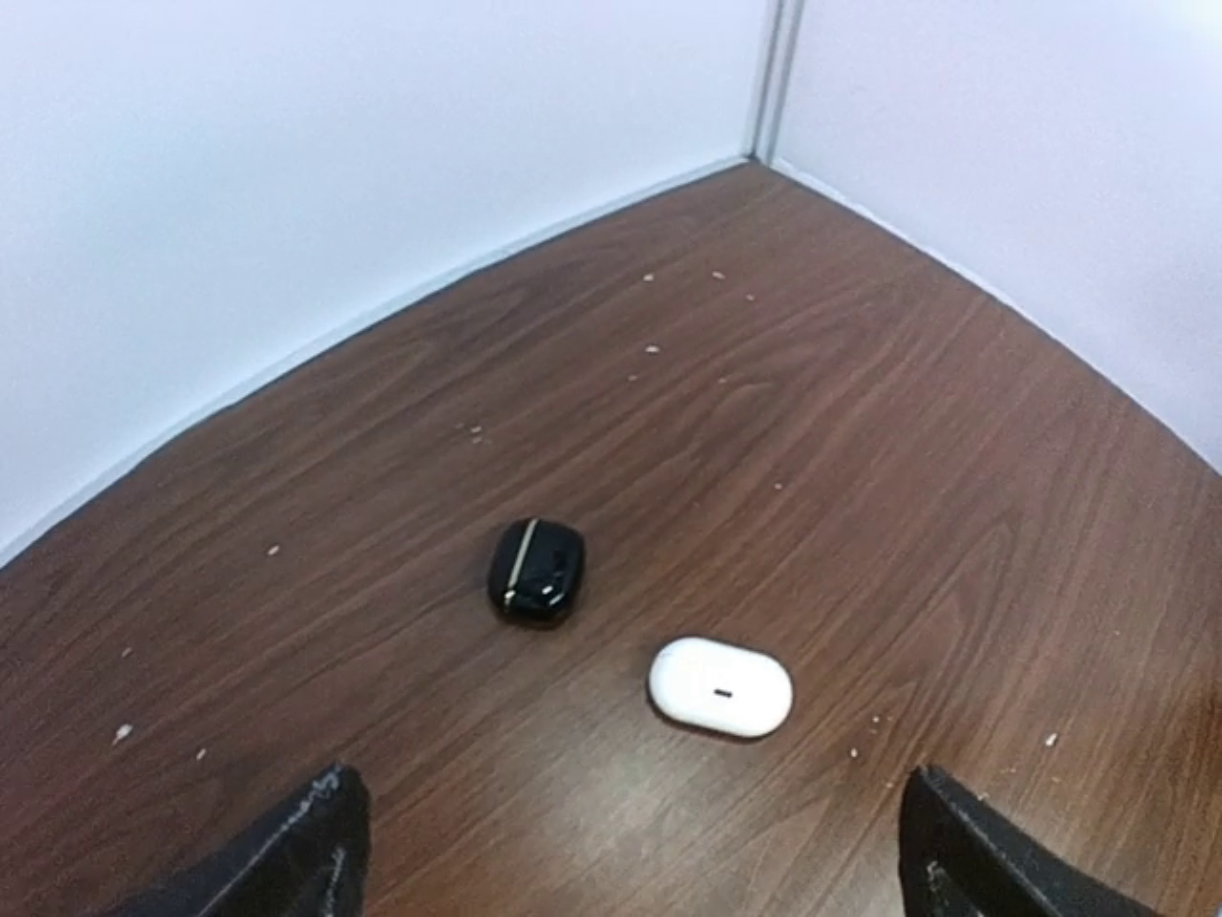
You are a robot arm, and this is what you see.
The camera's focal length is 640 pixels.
Work out how far the closed black case located at (539,566) is from the camera's viewpoint. Reply in plain English.
The closed black case located at (539,566) appears at a camera distance of 0.312 meters.

Estimate the distance that separates the closed white charging case located at (724,684) and the closed black case located at (539,566). Reply in plain English.
Going straight from the closed white charging case located at (724,684) to the closed black case located at (539,566) covers 0.106 meters.

Before I do anything, I need to know how wide the closed black case located at (539,566) is. Reply in plain English.
To grasp the closed black case located at (539,566), the gripper must open about 0.047 meters.

How far into the scene is the closed white charging case located at (724,684), counting from the camera? Reply in plain English.
The camera depth at the closed white charging case located at (724,684) is 0.279 meters.

